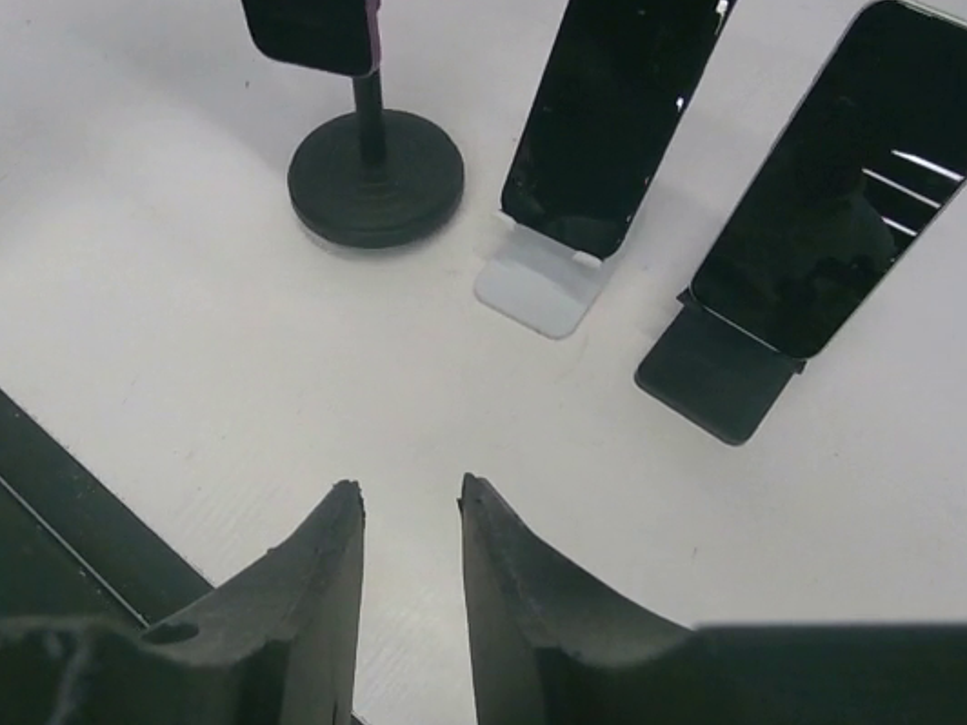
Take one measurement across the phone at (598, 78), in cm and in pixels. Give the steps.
True size ≈ 6.9 cm
Edges: (551, 57), (680, 115)
Apparent size = √((680 - 551)² + (115 - 57)²) = 141 px
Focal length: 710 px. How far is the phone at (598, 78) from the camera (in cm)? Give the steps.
Depth = focal length · true size / apparent size = 710 · 6.9 / 141 = 34.7 cm
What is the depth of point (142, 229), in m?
0.47
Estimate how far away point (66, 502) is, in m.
0.40
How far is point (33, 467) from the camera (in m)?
0.41
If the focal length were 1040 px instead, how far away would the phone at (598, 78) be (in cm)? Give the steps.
Depth = focal length · true size / apparent size = 1040 · 6.9 / 141 = 50.9 cm
